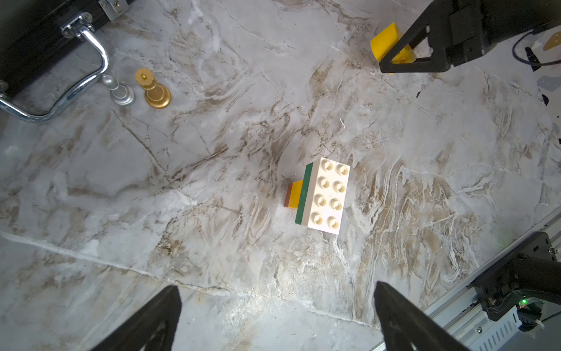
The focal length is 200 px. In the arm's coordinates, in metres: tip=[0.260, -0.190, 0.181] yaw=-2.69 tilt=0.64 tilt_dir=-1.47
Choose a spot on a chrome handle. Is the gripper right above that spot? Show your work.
Chrome handle: at (79, 28)
Going straight down, the gripper lands at: (244, 240)
Gap right in the picture ≈ -0.181 m
Gap up in the picture ≈ 0.218 m
Picture right, in the arm's axes = (cos(yaw), sin(yaw)) = (cos(-2.69), sin(-2.69)) = (-0.900, -0.436)
Picture up, in the arm's axes = (-sin(yaw), cos(yaw)) = (0.436, -0.900)
Move = gap right × picture right + gap up × picture up = -0.181 × (-0.900, -0.436) + 0.218 × (0.436, -0.900) = (0.258, -0.117) m
New position = tip + move = (0.260, -0.190) + (0.258, -0.117) = (0.518, -0.307) m
Distance to move = √(0.258² + (-0.117)²) = 0.283 m
Lined up (within 0.02 m)? 0.283 ≥ 0.02, so no
